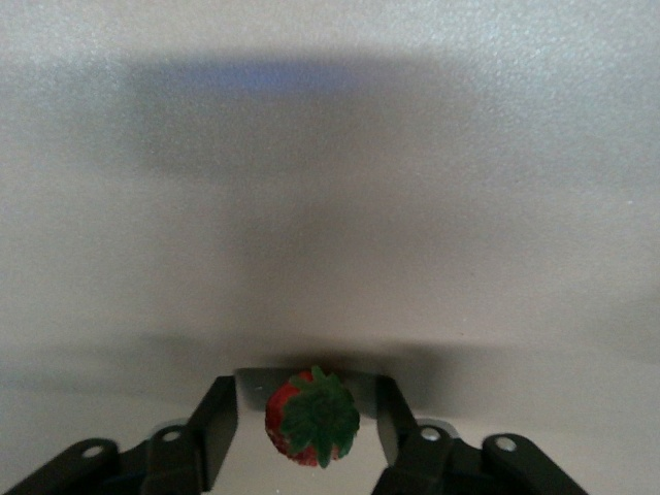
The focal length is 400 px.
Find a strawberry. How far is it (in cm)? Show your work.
Pixel: (312, 417)
Opposite edges: (283, 385), (343, 456)
Size in the image = sqrt((343 - 283)^2 + (456 - 385)^2) = 93 px
True size ≈ 3.0 cm
Depth = focal length * true size / size in the image = 400 * 3.0 / 93 = 12.9 cm
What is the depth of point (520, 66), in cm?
10.4
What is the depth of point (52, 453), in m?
0.189
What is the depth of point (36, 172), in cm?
13.3
